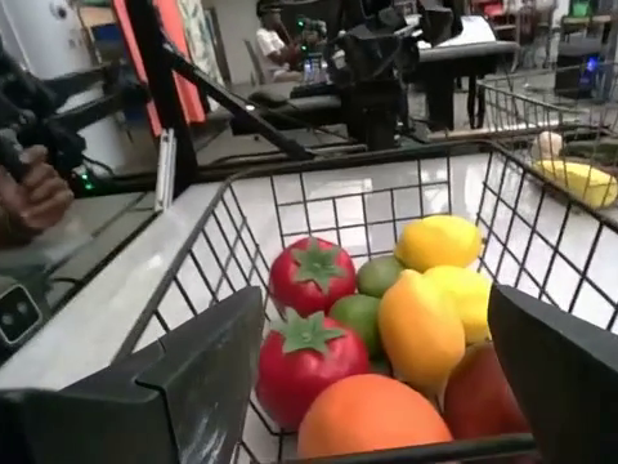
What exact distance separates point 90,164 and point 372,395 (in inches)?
35.72

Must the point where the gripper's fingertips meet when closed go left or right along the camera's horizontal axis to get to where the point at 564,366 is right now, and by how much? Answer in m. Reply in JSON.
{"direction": "right", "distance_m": 0.028}

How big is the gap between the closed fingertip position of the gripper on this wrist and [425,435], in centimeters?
10.1

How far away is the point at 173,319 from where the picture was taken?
1.318 feet

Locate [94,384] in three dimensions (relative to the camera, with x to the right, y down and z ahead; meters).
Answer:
(-0.031, 0.022, 0.063)

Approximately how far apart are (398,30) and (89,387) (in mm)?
561

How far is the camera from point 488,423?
0.190 metres

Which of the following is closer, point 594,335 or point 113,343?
point 594,335

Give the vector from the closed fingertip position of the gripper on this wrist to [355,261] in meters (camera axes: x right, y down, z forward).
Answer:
(0.032, 0.011, 0.330)

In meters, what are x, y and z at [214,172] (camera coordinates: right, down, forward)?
(-0.182, -0.116, 0.829)

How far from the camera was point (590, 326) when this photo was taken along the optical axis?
0.077 metres

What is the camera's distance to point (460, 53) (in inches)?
39.93

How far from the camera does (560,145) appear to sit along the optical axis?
0.551 metres

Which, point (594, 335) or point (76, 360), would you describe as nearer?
point (594, 335)

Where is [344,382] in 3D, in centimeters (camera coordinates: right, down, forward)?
(1.8, 7.4, 20.5)

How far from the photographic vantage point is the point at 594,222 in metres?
0.432

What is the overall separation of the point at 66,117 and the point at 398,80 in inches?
26.12

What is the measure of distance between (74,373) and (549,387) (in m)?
0.377

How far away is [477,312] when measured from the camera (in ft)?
0.938

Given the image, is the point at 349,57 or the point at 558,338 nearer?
the point at 558,338

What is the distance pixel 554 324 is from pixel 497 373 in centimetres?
14.2

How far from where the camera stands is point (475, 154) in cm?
70.4

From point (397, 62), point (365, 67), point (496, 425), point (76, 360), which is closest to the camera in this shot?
point (496, 425)

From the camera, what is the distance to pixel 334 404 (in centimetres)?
19.3

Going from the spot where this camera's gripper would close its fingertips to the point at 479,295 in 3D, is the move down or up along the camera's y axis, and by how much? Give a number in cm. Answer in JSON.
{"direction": "down", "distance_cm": 2.7}

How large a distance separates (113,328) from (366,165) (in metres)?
0.471

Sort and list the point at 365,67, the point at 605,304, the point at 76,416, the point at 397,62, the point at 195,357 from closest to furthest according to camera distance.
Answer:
1. the point at 76,416
2. the point at 195,357
3. the point at 605,304
4. the point at 365,67
5. the point at 397,62
